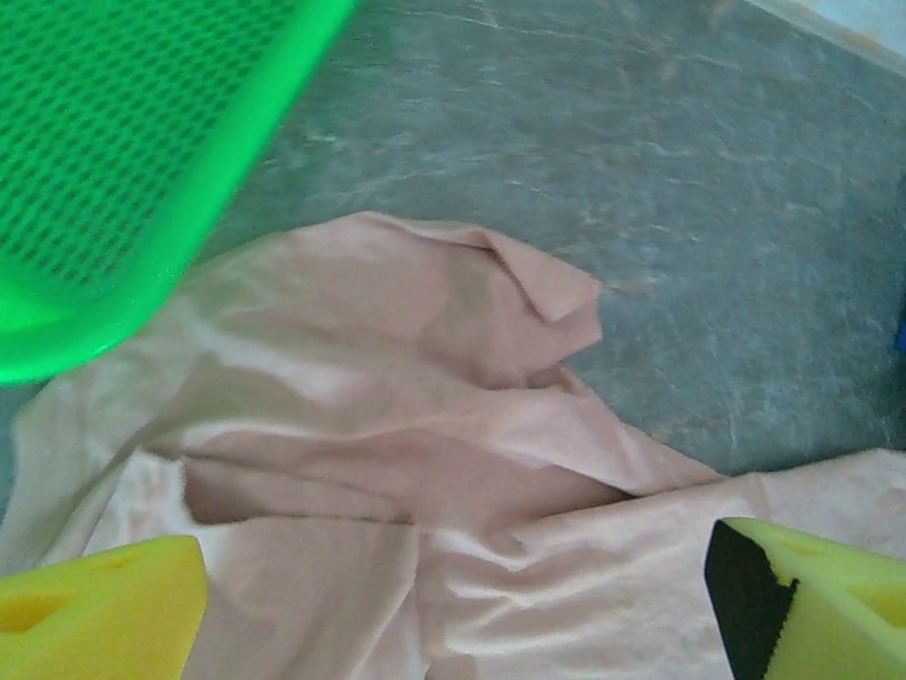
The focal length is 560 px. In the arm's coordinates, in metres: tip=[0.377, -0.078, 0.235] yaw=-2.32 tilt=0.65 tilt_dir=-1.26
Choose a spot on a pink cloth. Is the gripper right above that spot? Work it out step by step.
Pink cloth: at (350, 407)
Spot straight below the gripper: (318, 448)
Offset right in the picture ≈ 0.016 m
Offset up in the picture ≈ 0.022 m
Picture right, in the arm's axes = (cos(yaw), sin(yaw)) = (cos(-2.32), sin(-2.32)) = (-0.681, -0.732)
Picture up, in the arm's axes = (-sin(yaw), cos(yaw)) = (0.732, -0.681)
Move = offset right × picture right + offset up × picture up = 0.016 × (-0.681, -0.732) + 0.022 × (0.732, -0.681) = (0.005, -0.027) m
Goal = tip + move = (0.377, -0.078) + (0.005, -0.027) = (0.382, -0.105) m
Length of the move = √(0.005² + (-0.027)²) = 0.027 m
Lined up (within 0.02 m)? 0.027 ≥ 0.02, so no
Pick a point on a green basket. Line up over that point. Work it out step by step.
Green basket: at (143, 105)
Spot straight below the gripper: (318, 448)
Offset right in the picture ≈ -0.092 m
Offset up in the picture ≈ 0.180 m
Picture right, in the arm's axes = (cos(yaw), sin(yaw)) = (cos(-2.32), sin(-2.32)) = (-0.681, -0.732)
Picture up, in the arm's axes = (-sin(yaw), cos(yaw)) = (0.732, -0.681)
Move = offset right × picture right + offset up × picture up = -0.092 × (-0.681, -0.732) + 0.180 × (0.732, -0.681) = (0.194, -0.055) m
Goal = tip + move = (0.377, -0.078) + (0.194, -0.055) = (0.571, -0.133) m
Length of the move = √(0.194² + (-0.055)²) = 0.202 m
Lined up already (within 0.02 m)? 0.202 ≥ 0.02, so no
